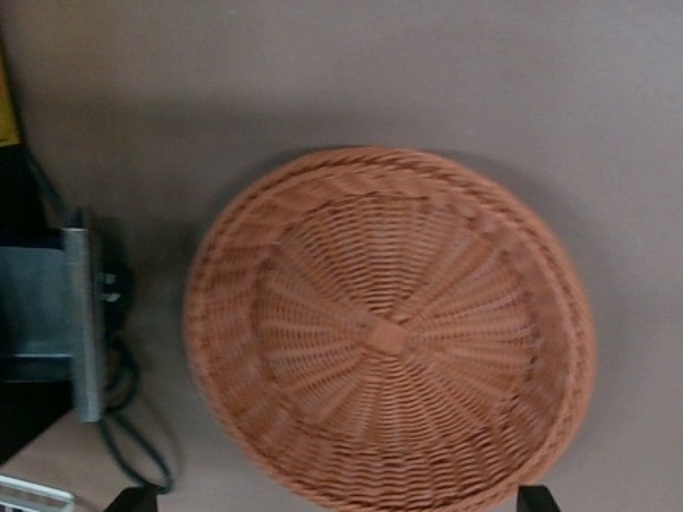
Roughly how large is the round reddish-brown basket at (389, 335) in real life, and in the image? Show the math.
Real size ≈ 28.8 cm
Edges: (246, 189), (535, 477)
Size in the image = √((535 - 246)² + (477 - 189)²) = 408 px
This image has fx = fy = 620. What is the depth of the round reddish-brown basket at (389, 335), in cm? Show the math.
Distance from the camera = focal length · real size / size in the image = 620 · 28.8 / 408 = 43.8 cm
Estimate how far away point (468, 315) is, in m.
0.452
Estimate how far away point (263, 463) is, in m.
0.483
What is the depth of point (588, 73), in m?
0.395
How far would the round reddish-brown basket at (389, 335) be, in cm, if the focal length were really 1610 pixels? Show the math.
Distance from the camera = focal length · real size / size in the image = 1610 · 28.8 / 408 = 113.6 cm
